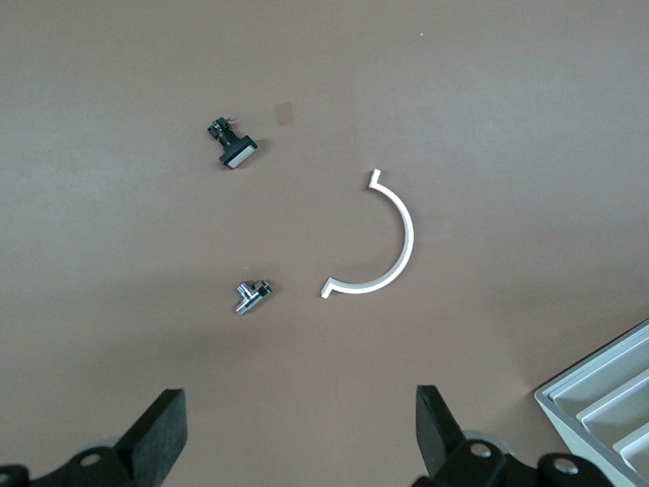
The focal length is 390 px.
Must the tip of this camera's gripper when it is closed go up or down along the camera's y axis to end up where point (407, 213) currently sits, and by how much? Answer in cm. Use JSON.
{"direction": "up", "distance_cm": 11.0}

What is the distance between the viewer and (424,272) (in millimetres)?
578

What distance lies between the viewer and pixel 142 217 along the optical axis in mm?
561

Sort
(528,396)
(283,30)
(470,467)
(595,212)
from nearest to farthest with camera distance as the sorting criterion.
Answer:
(470,467), (283,30), (595,212), (528,396)

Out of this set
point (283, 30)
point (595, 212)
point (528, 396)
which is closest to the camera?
point (283, 30)

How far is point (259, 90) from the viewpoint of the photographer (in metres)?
0.541

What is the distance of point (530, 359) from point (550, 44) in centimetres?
45.8

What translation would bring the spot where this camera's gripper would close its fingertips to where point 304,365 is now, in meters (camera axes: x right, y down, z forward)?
(-0.024, 0.116, 0.429)

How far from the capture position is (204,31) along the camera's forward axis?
53.0 cm

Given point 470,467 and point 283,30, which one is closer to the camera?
point 470,467

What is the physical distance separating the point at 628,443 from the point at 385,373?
0.300 meters

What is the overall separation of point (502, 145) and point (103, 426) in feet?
2.389

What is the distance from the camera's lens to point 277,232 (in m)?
0.567

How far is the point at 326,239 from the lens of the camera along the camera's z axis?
0.569 meters

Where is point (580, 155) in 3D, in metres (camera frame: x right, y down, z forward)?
(0.363, -0.132, 0.559)

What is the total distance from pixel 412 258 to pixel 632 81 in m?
0.393

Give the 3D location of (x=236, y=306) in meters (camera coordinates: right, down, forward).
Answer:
(-0.134, 0.087, 0.577)

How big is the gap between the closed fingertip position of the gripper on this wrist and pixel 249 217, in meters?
0.425

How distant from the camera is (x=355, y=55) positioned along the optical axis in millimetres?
538

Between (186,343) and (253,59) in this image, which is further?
(186,343)

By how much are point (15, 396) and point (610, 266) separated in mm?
917

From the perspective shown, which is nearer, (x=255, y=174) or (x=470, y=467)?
(x=470, y=467)

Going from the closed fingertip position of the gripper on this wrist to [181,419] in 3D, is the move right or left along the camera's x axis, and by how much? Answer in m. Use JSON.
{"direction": "left", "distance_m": 0.044}

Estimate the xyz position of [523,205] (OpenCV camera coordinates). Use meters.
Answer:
(0.284, -0.062, 0.567)

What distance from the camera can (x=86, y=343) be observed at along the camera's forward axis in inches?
22.99

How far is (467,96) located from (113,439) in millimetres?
731

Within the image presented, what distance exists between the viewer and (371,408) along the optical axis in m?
0.604
